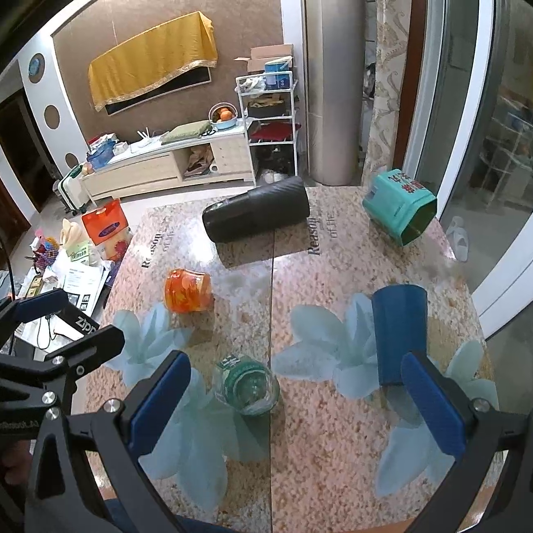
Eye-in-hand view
Operator: With the orange patterned cup at x=186, y=290 as the goal, is the required motion of the teal cup at x=402, y=205 to the left or to the right in the image?
Robot: Left
Operator: which direction in depth does the dark blue cup at x=399, y=328 travel to get to the large black tumbler: farther from the camera or closer to it?
Robot: Farther
Operator: The location of the teal cup at x=402, y=205: how do I move the green label at x=248, y=386 there, using the camera's left/right, up/down and forward/back?
Robot: Right by 8.7 inches, then up by 9.6 inches, then forward by 2.3 inches
Operator: With the dark blue cup at x=399, y=328 as reference, answer right or left: where is the orange patterned cup at x=186, y=290 in the image?
Robot: Left
Operator: Which side of the image would the large black tumbler move toward on its way to the dark blue cup at x=399, y=328, the left or the right?
Robot: Right
Operator: Moving the green label toward the large black tumbler: up or down, as seen in the picture?
Robot: Up
Operator: Which direction on screen, down or up, brings the green label to the orange patterned cup at x=186, y=290?
Robot: Up
Operator: Which direction on screen, down or up, brings the teal cup at x=402, y=205 to the dark blue cup at x=399, y=328?
Robot: Down
